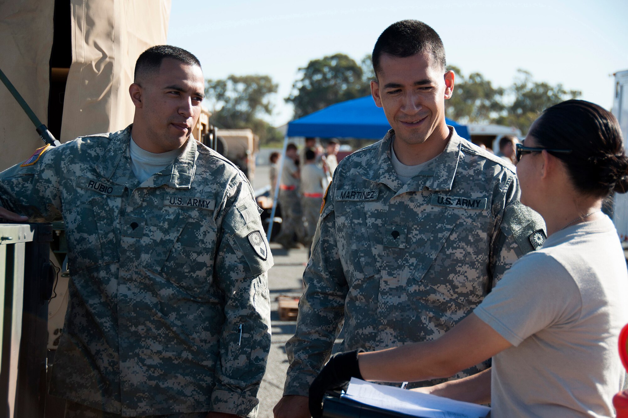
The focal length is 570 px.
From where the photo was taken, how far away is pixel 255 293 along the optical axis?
239 cm

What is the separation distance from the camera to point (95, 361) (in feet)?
7.89

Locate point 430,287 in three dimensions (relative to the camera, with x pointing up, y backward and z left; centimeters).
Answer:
(-29, -213, -43)

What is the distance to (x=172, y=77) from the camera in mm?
2545

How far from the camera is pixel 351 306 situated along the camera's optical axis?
227 centimetres

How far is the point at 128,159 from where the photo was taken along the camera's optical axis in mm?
2562

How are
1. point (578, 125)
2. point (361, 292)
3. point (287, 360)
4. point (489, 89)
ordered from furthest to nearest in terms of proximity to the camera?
1. point (489, 89)
2. point (287, 360)
3. point (361, 292)
4. point (578, 125)

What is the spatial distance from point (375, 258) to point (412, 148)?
49cm

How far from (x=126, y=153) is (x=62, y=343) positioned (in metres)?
0.87

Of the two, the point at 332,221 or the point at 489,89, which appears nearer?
the point at 332,221

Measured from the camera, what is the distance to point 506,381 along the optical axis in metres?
1.48

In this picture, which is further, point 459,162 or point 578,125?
point 459,162

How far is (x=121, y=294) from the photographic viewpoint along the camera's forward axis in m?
2.38

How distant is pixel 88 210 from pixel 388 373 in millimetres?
1569

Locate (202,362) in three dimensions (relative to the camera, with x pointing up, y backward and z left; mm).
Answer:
(-646, -2410, 471)

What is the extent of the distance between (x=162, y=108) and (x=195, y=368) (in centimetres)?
114

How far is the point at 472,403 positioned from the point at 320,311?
31.1 inches

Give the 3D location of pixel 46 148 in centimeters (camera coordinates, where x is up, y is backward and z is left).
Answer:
(28, -266, 125)

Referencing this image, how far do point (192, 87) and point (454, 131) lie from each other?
3.85 ft

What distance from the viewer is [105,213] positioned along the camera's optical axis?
8.06ft

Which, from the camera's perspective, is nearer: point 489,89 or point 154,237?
point 154,237

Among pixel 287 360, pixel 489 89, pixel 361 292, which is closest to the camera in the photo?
pixel 361 292

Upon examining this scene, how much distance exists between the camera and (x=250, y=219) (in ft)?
8.12
